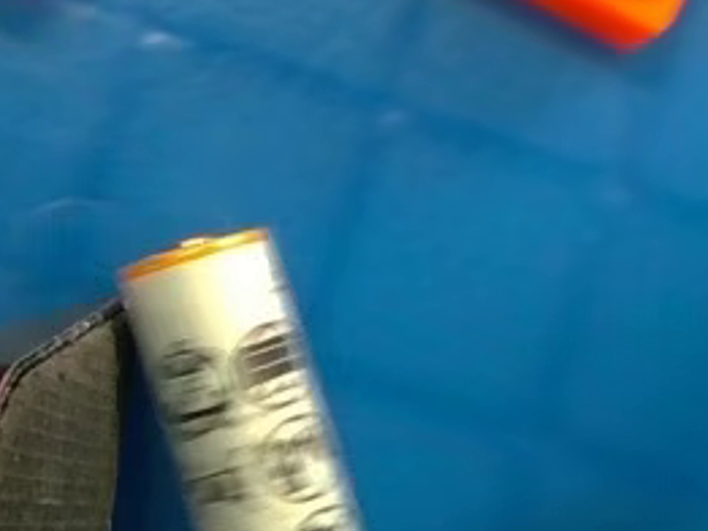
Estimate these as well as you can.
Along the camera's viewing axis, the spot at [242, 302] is 9.0 cm out.
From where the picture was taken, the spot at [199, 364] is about 9.0 cm away.
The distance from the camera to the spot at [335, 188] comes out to 10.8 cm.
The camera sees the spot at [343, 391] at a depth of 10.7 cm.
